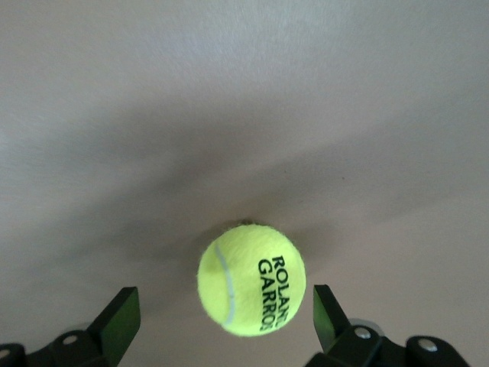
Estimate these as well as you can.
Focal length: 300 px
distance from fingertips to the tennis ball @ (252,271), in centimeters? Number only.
1.9
